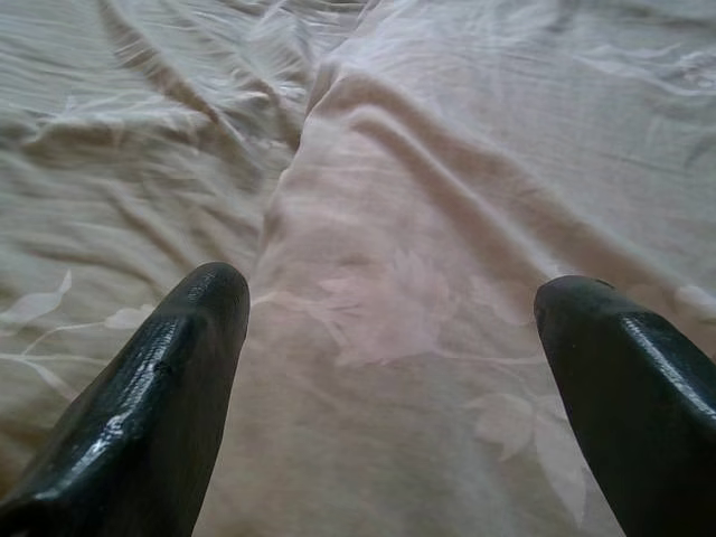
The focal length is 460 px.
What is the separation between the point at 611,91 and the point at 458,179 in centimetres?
15.4

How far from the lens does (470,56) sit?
30.9 cm

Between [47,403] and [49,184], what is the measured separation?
16.5 cm

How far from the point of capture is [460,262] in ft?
0.666

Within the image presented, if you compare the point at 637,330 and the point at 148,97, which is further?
the point at 148,97

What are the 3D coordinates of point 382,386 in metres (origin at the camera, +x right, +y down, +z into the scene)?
(0.007, 0.044, 0.167)

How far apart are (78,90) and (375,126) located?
0.283m

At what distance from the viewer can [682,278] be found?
198 millimetres

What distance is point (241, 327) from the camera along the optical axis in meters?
0.101

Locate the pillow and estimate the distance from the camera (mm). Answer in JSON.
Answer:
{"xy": [446, 224], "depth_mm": 214}

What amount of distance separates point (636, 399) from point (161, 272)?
0.278 metres

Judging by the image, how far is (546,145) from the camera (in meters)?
0.251

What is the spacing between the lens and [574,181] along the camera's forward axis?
23.4 cm

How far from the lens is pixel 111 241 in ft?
0.967

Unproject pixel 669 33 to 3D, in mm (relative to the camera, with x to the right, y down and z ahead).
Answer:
(242, -185, 350)

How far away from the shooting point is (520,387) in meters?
0.172

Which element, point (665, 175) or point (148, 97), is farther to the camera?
point (148, 97)

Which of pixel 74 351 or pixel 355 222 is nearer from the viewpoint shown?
pixel 355 222
